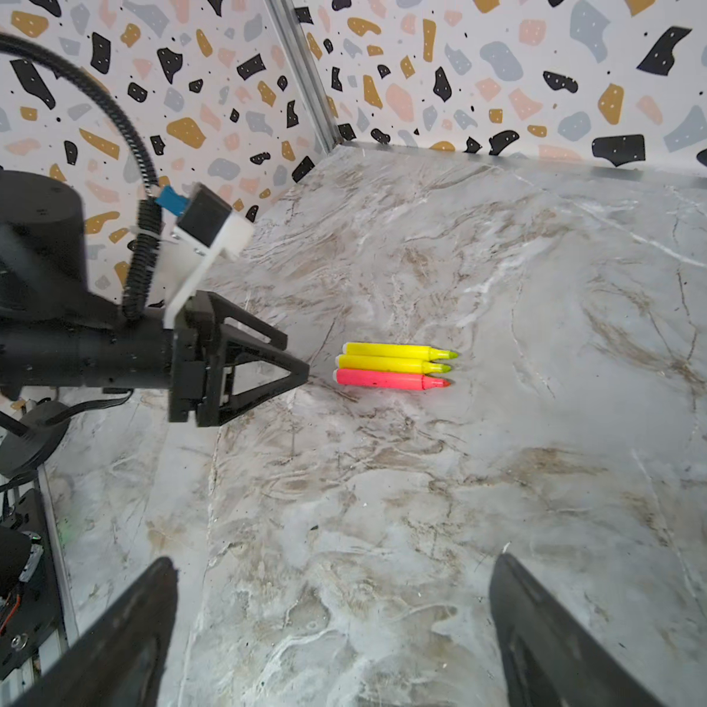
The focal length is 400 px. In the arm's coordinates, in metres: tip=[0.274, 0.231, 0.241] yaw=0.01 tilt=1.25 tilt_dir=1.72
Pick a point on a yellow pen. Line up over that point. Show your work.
Yellow pen: at (387, 364)
Going straight down, the gripper lands at: (467, 683)
Gap right in the picture ≈ -0.020 m
Gap up in the picture ≈ 0.238 m
Picture right, in the arm's axes = (cos(yaw), sin(yaw)) = (cos(0.01), sin(0.01)) = (1.000, 0.010)
Picture up, in the arm's axes = (-sin(yaw), cos(yaw)) = (-0.010, 1.000)
Move = gap right × picture right + gap up × picture up = -0.020 × (1.000, 0.010) + 0.238 × (-0.010, 1.000) = (-0.022, 0.238) m
Goal = tip + move = (0.274, 0.231) + (-0.022, 0.238) = (0.252, 0.469) m
Length of the move = √((-0.022)² + 0.238²) = 0.239 m
Lined up before the move (within 0.02 m)? 0.239 ≥ 0.02, so no
